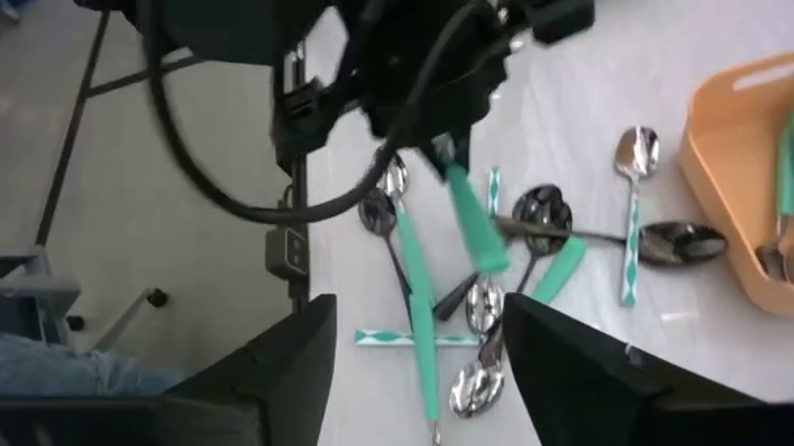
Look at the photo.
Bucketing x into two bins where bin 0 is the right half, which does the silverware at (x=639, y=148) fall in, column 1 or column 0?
Column 0
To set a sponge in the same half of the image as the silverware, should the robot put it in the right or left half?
Right
